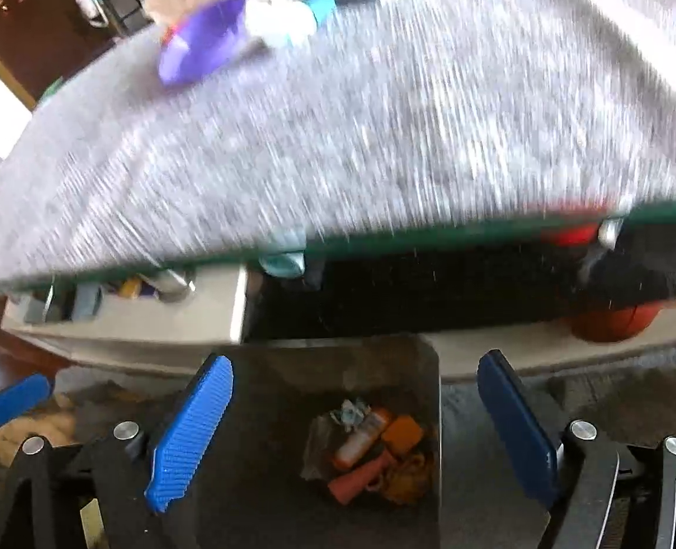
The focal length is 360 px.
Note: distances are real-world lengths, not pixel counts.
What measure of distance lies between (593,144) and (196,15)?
26.6 cm

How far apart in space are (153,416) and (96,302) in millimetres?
379

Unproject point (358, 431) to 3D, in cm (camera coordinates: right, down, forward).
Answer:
(2.4, 18.9, 41.0)

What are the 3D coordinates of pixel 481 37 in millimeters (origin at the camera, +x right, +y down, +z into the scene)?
(70, -117, 140)

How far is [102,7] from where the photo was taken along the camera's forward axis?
1352 millimetres

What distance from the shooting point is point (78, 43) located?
154.4cm

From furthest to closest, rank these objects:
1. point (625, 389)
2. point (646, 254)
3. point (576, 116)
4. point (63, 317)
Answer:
point (63, 317)
point (625, 389)
point (646, 254)
point (576, 116)

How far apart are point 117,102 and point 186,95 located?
0.377 ft

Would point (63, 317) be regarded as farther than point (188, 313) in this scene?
Yes

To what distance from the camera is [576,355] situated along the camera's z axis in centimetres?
33.8

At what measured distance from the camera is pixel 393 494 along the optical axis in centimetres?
34.1

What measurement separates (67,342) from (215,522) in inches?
13.82

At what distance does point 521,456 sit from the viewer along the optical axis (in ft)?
0.233

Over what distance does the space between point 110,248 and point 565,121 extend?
203 mm

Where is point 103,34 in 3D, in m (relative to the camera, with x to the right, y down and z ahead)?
(-1.518, -1.503, 1.564)

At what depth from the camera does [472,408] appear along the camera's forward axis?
0.405 metres

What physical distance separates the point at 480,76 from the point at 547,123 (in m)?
0.038

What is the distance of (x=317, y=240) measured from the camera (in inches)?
4.57

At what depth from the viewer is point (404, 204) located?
11.0 centimetres

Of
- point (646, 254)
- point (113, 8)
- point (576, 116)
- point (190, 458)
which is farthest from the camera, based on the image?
point (113, 8)

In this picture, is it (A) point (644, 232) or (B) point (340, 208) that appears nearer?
(B) point (340, 208)

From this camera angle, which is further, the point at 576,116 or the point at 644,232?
the point at 644,232

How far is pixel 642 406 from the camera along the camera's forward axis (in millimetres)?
276
